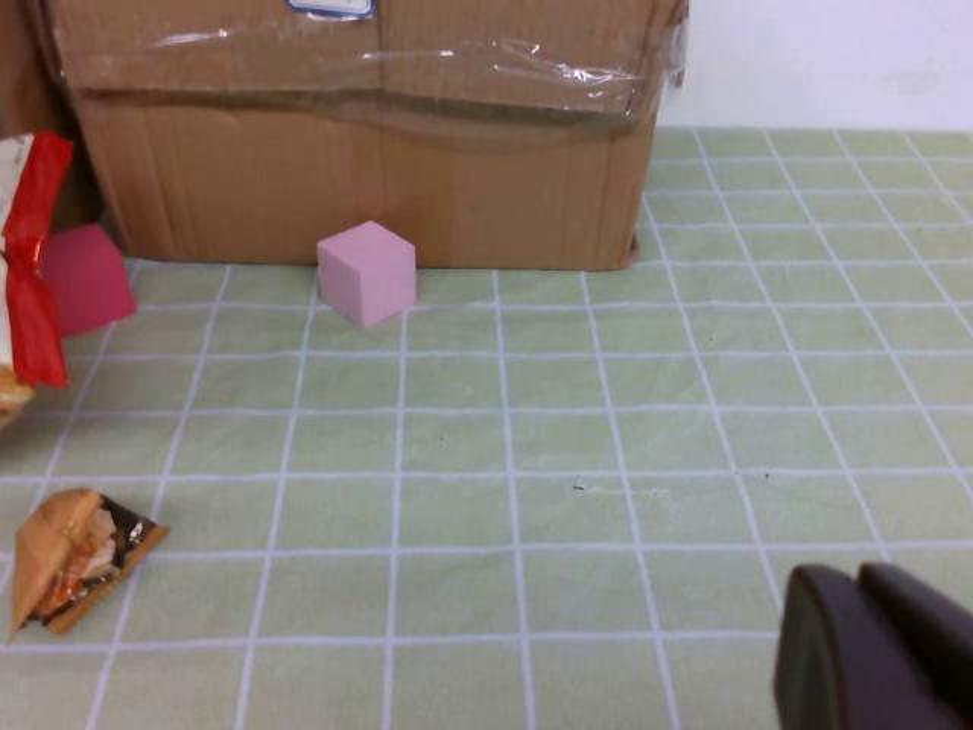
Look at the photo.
**Question:** distance from camera to the pink foam cube near <367, 271>?
**Answer:** ~49.1 cm

**Question:** will need to grip the pink foam cube near <367, 271>, how wide is it
**Answer:** ~5.8 cm

